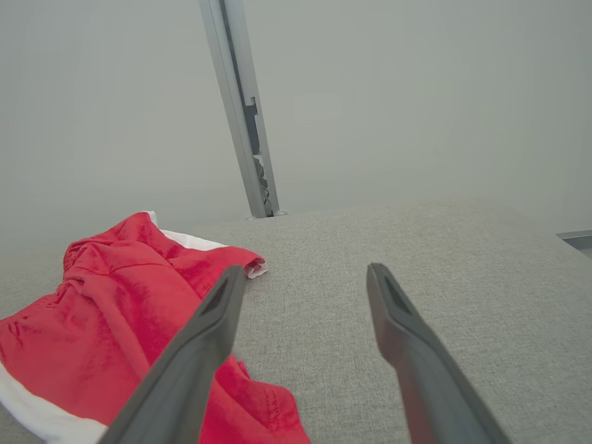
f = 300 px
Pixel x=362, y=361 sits 0.204 m from the camera.
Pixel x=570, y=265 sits 0.272 m from the camera.
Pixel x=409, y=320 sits 0.080 m from the camera.
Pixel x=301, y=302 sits 0.262 m from the camera.
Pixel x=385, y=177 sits 0.707 m from the camera.
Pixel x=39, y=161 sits 0.660 m from the camera.
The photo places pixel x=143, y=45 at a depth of 0.573 m.
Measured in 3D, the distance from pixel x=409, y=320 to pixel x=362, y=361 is 0.142 m.
